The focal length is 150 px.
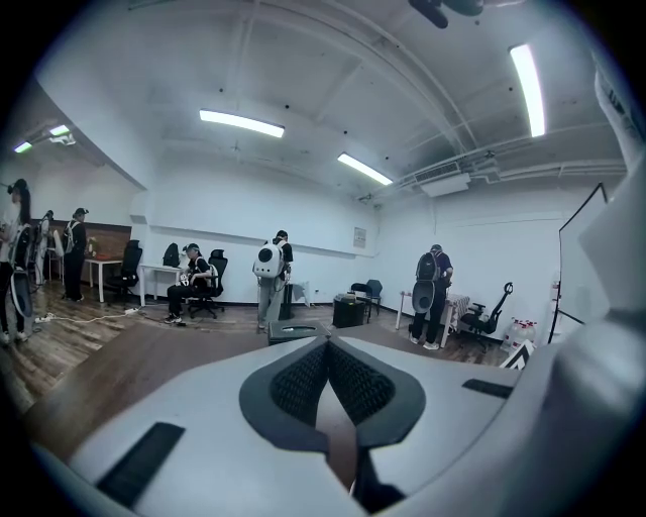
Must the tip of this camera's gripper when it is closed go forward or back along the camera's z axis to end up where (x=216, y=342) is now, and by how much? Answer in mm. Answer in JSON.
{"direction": "forward", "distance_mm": 389}

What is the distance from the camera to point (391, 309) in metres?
4.113

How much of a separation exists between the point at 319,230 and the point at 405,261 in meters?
2.466

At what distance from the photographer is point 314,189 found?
3.889m

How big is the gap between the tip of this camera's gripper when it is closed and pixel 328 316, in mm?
3386

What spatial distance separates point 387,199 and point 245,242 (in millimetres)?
4224

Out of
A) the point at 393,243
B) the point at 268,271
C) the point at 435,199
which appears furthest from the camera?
the point at 393,243

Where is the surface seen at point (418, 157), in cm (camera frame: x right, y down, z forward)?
(198.9, -227.4, 267.8)

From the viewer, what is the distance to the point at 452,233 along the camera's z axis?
9.479ft

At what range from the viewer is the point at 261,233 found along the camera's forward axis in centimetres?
339.0

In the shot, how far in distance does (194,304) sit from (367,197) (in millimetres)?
4997

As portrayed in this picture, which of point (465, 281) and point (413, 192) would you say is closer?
point (465, 281)

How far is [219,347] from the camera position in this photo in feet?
1.549

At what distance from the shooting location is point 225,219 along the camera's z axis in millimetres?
3004

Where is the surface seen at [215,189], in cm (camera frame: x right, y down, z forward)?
(-252.6, -162.5, 283.5)

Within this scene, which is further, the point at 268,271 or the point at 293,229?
the point at 293,229

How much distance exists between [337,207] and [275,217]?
1.775 m

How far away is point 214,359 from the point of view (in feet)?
1.299

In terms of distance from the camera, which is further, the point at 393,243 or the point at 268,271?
the point at 393,243

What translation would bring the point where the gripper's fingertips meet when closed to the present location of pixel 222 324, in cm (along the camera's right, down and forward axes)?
(-176.0, 101.5, 206.1)

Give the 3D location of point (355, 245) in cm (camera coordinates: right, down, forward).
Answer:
(86.1, -45.5, 454.4)

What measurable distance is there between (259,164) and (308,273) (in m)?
3.008

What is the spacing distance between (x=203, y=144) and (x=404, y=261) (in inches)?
223.71

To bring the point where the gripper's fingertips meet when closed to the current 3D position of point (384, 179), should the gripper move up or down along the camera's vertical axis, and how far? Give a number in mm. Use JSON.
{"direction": "up", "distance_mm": 1741}

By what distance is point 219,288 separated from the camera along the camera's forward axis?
2.528 metres

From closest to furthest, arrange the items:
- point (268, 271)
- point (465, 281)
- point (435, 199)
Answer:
point (268, 271) < point (465, 281) < point (435, 199)

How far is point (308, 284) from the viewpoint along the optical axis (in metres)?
3.017
